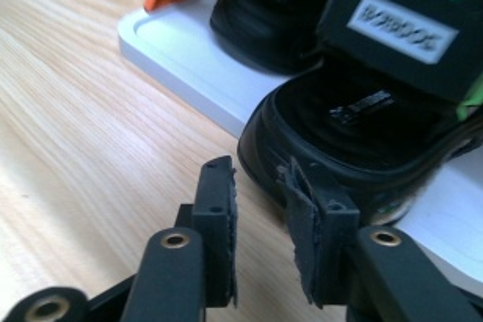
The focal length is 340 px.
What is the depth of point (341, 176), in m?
0.10
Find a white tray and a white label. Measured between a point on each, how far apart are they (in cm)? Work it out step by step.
White tray: pixel (463, 219), depth ≈ 15.3 cm
White label: pixel (413, 33), depth ≈ 9.9 cm
Offset in the image plane ≈ 8.2 cm
Depth offset = 15.3 - 9.9 = 5.4 cm
Total distance = √(offset in the image plane² + depth offset²) = √(8.2² + 5.4²) = 9.8 cm
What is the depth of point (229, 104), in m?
0.18
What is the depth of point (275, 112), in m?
0.12
